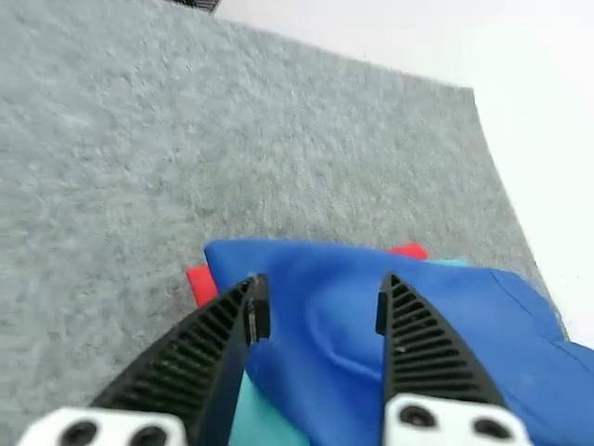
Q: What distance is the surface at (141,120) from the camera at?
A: 0.279 m.
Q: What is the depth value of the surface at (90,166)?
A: 0.249 m.
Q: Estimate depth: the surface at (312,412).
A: 0.188 m.
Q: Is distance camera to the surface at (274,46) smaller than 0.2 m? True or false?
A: False.
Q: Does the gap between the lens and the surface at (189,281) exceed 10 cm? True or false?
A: True.
